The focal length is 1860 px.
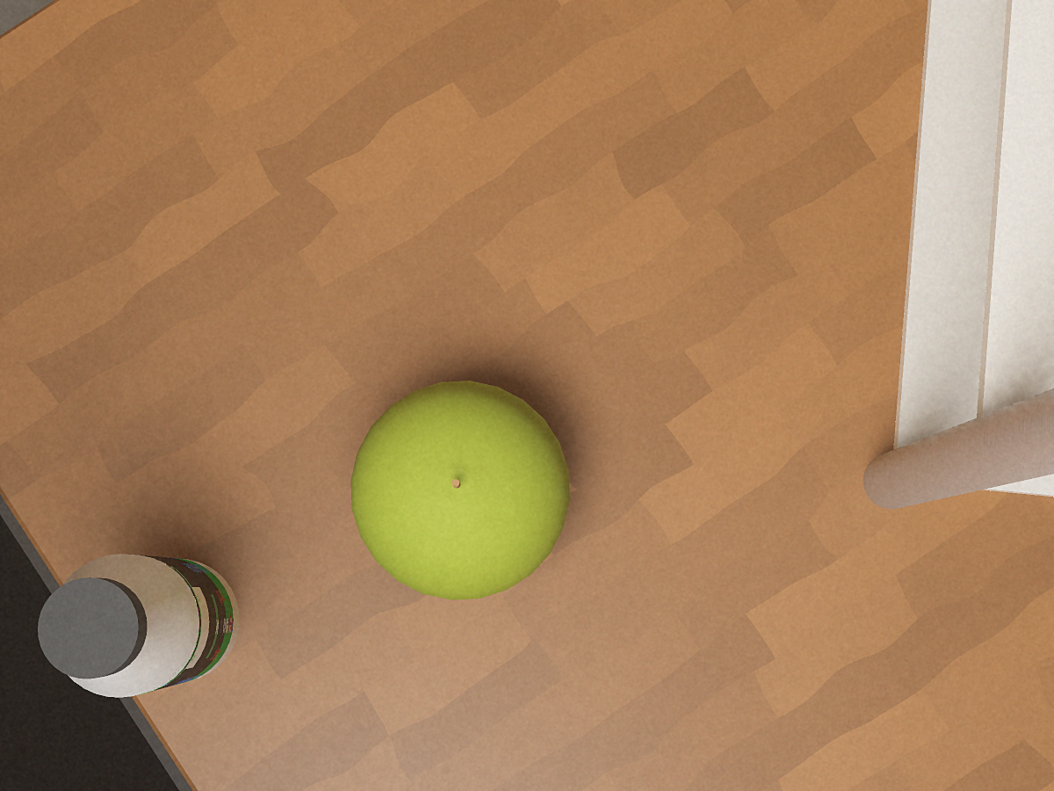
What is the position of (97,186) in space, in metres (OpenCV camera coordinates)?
(-0.165, -0.080, 0.715)

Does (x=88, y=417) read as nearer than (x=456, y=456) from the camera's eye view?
No

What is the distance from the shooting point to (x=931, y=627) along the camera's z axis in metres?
0.697

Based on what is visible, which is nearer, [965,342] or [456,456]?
[456,456]

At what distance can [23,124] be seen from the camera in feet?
2.354

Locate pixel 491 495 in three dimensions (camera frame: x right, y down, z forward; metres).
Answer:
(-0.012, 0.034, 0.632)

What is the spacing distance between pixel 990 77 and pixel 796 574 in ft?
0.667

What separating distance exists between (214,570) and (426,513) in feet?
0.359

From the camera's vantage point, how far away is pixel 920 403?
69.8cm

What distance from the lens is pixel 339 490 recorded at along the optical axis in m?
0.703

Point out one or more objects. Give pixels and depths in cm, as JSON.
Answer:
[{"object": "bottle", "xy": [139, 624], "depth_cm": 55.7}]

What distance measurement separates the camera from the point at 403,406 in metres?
0.652

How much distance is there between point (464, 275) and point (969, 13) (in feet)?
0.715

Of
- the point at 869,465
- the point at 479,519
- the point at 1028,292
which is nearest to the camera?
the point at 1028,292

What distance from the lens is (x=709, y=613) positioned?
0.698 metres

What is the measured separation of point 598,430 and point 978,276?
6.08 inches

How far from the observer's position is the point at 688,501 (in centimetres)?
70.2

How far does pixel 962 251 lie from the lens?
0.704 meters
